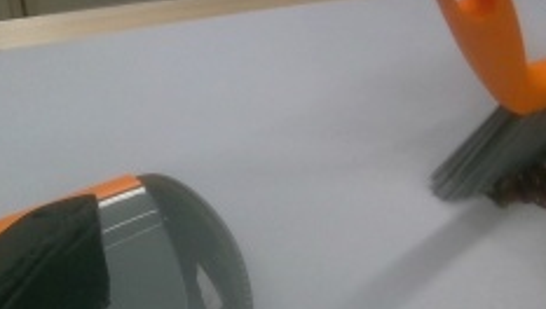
**Tell me whether the surface at [488, 293] is closer to the camera than the surface at [52, 10].**
Yes.

**Say the depth of the surface at [451, 118]. I need it in cm.**
34.7 cm.

**Let me check the distance from the surface at [451, 118] to the dustpan at [174, 289]. I need it in cm.**
23.1 cm.

